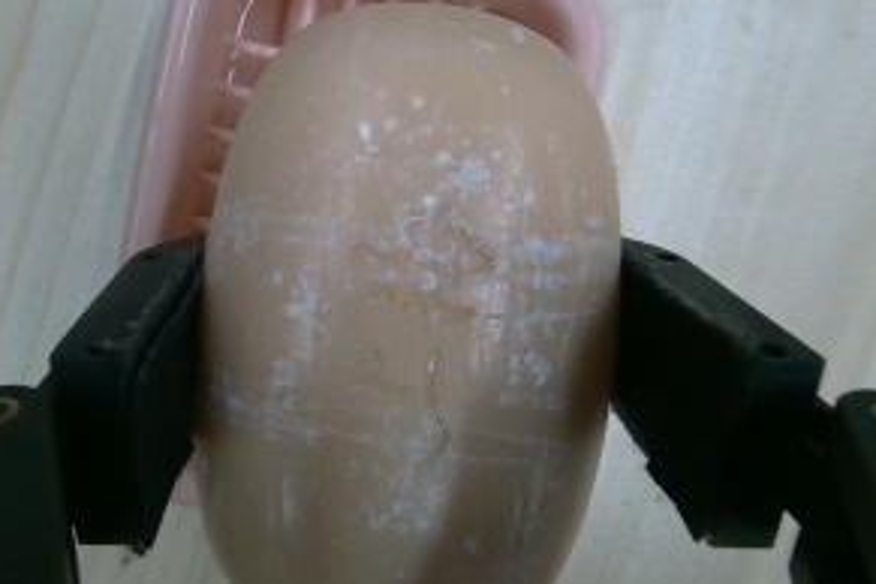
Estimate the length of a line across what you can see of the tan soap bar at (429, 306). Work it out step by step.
True size ≈ 5.2 cm
Edges: (207, 295), (616, 316)
Size in pixels = √((616 - 207)² + (316 - 295)²) = 410 px
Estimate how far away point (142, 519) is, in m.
0.070
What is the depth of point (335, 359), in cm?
7.5
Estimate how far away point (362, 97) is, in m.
0.078
